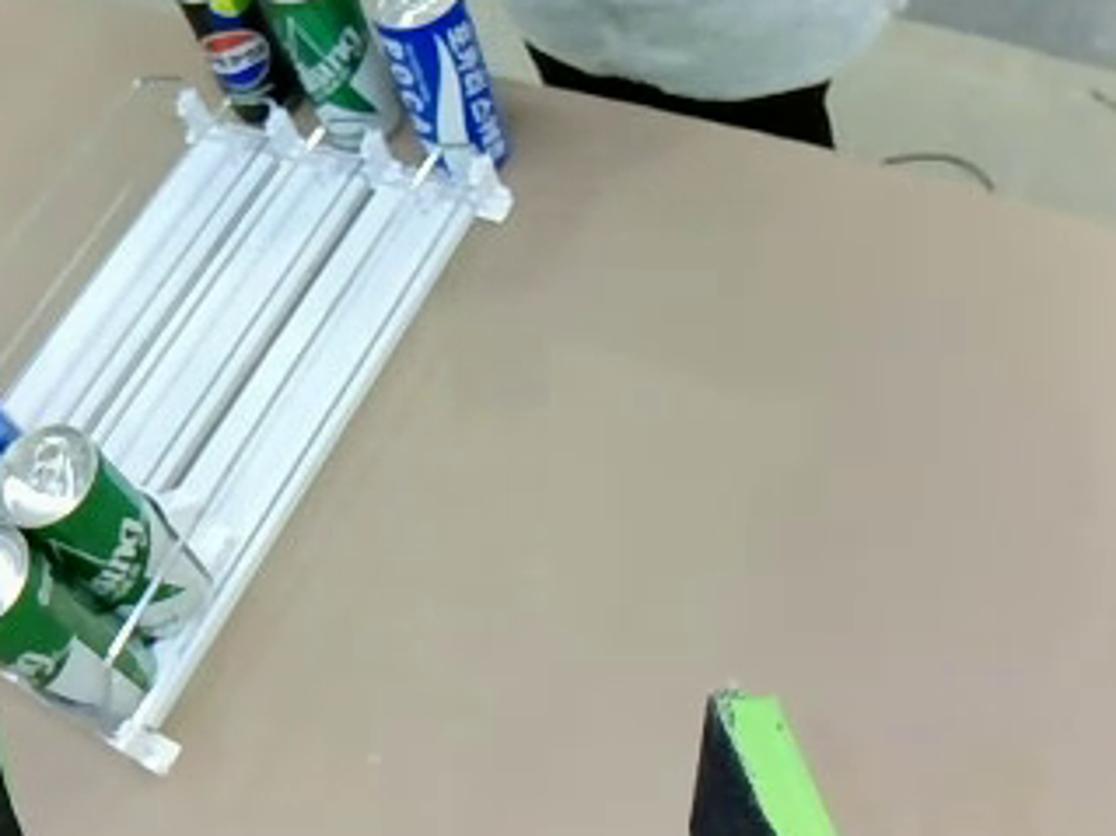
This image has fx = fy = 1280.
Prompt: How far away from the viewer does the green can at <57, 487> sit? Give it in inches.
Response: 21.2

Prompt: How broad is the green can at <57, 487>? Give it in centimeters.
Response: 5.1

